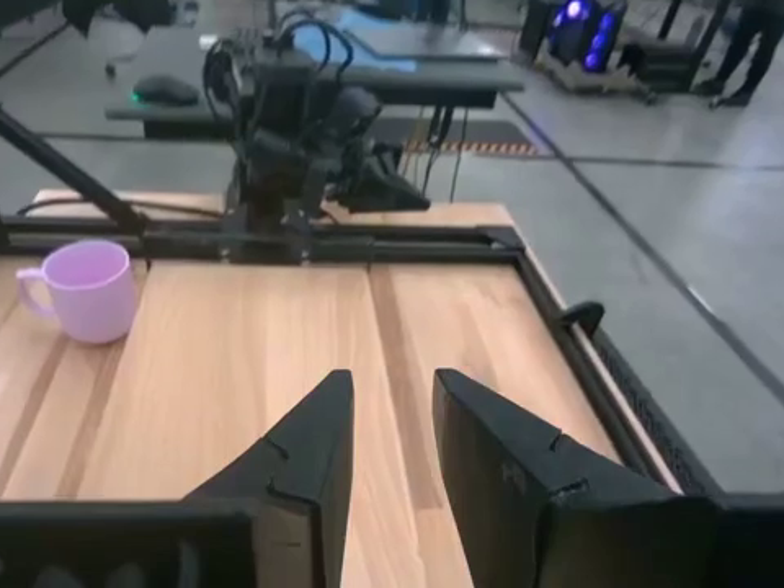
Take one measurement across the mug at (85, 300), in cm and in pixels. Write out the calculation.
True span ~ 11.2 cm
Edge pixels: (66, 245), (101, 343)
Span in pixels = sqrt((101 - 66)**2 + (343 - 245)**2) = 104 px
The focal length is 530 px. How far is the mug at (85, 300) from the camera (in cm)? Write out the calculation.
Distance from the camera = focal length * true span / span in pixels = 530 * 11.2 / 104 = 57.1 cm
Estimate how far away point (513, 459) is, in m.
0.068
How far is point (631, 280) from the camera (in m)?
2.336
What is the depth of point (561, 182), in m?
3.017
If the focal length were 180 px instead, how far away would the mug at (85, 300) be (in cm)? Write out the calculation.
Distance from the camera = focal length * true span / span in pixels = 180 * 11.2 / 104 = 19.4 cm
